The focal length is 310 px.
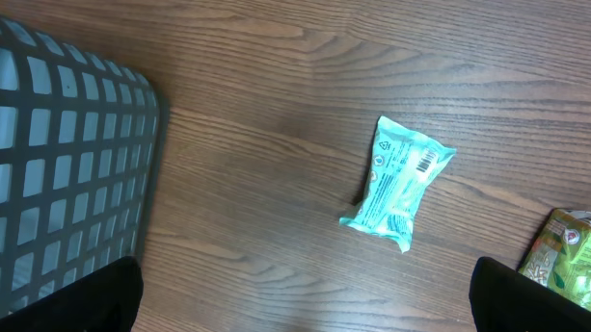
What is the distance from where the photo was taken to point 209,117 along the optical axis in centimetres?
39.0

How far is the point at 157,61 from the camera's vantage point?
395 millimetres

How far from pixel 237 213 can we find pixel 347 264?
150 millimetres

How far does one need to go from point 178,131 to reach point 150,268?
197 millimetres

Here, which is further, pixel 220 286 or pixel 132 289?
pixel 220 286

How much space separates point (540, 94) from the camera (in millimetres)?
315

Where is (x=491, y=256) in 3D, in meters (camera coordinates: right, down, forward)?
(0.218, 0.101, 0.343)

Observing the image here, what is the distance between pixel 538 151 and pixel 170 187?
16.99 inches

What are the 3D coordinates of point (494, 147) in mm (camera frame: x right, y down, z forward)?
(213, -20, 329)

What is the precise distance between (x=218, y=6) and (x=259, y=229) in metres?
0.28

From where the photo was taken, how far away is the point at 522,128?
0.32 metres

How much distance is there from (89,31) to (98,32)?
15mm

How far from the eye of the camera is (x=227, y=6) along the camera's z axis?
36.8 centimetres

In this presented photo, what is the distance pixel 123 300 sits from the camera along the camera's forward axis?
0.09 m

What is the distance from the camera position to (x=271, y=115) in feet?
1.23

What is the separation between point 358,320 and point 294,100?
28.0 cm

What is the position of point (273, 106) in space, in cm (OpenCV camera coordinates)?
(-2.6, -7.1, 37.2)

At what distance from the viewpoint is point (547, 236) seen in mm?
315

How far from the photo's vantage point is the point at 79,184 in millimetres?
259

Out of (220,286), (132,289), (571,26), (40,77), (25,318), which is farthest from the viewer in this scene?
(220,286)

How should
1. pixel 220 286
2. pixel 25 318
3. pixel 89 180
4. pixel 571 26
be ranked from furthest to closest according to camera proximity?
pixel 220 286 → pixel 571 26 → pixel 89 180 → pixel 25 318

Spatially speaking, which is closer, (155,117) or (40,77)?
(40,77)
